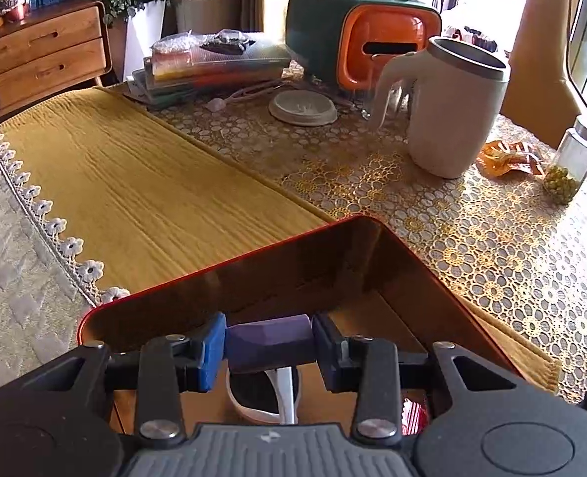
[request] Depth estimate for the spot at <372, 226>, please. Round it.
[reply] roughly 0.22 m
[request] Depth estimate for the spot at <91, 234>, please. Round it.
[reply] roughly 0.27 m
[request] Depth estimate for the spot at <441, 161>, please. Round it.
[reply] roughly 0.36 m
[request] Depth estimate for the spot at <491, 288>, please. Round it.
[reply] roughly 0.27 m
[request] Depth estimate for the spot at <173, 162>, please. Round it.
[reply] roughly 0.34 m
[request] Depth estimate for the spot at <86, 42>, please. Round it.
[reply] roughly 1.16 m
